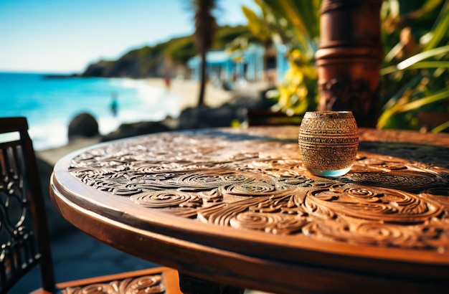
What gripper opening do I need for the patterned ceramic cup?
3.6 inches.
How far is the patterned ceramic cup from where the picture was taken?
27.9 inches.
